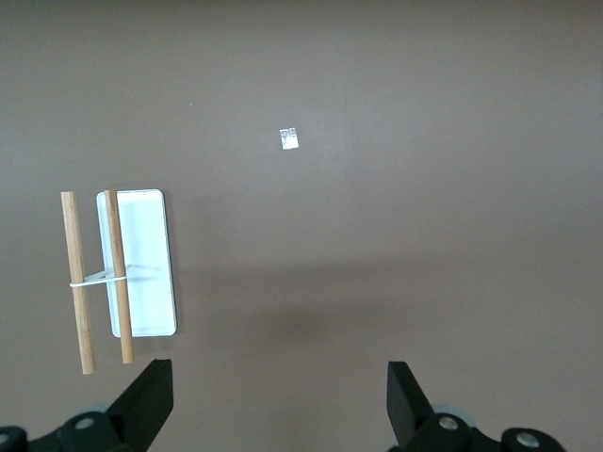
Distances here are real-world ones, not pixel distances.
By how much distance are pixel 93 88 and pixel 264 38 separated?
27.9 cm

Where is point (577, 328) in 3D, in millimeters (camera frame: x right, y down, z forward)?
(445, 160, 591)

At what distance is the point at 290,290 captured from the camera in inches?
23.49

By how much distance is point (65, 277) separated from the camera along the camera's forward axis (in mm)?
604

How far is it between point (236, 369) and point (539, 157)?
0.596 m

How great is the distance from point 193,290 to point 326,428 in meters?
0.327

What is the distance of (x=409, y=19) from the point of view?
0.546 metres

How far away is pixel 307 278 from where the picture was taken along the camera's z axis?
0.593m

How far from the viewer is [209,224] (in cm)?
58.8

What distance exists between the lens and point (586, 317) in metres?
0.588

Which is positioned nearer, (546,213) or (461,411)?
(546,213)

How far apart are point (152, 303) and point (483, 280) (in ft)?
1.780

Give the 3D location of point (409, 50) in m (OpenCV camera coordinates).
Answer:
(0.159, -0.273, 0.551)

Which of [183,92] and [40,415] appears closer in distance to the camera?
[183,92]

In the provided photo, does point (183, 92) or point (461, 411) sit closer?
point (183, 92)

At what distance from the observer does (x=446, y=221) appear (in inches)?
22.74

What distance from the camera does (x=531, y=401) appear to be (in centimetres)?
60.7

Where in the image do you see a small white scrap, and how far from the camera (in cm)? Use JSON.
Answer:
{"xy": [289, 138], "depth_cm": 57.0}
